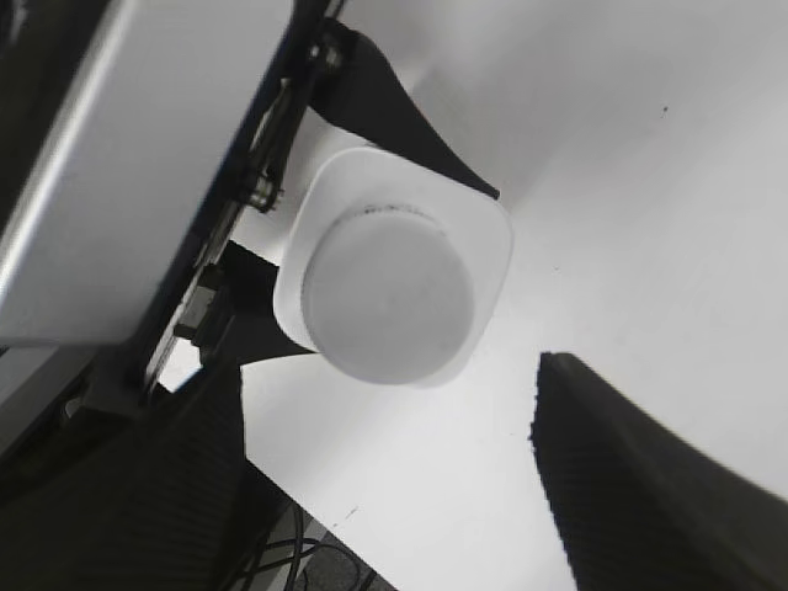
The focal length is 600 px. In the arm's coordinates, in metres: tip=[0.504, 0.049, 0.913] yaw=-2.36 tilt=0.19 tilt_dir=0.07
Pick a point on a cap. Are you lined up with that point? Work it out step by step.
Cap: pixel (387, 296)
Going straight down, the gripper lands at: (402, 352)
Error right in the picture ~ -0.004 m
Error up in the picture ~ 0.014 m
Picture right, in the arm's axes = (cos(yaw), sin(yaw)) = (cos(-2.36), sin(-2.36)) = (-0.710, -0.704)
Picture up, in the arm's axes = (-sin(yaw), cos(yaw)) = (0.704, -0.710)
Move = error right * picture right + error up * picture up = -0.004 * (-0.710, -0.704) + 0.014 * (0.704, -0.710) = (0.013, -0.007) m
New position = tip + move = (0.504, 0.049) + (0.013, -0.007) = (0.517, 0.042) m
Distance to move = sqrt(0.013**2 + (-0.007)**2) = 0.015 m
Lined up (within 0.02 m)? 0.015 < 0.02, so yes
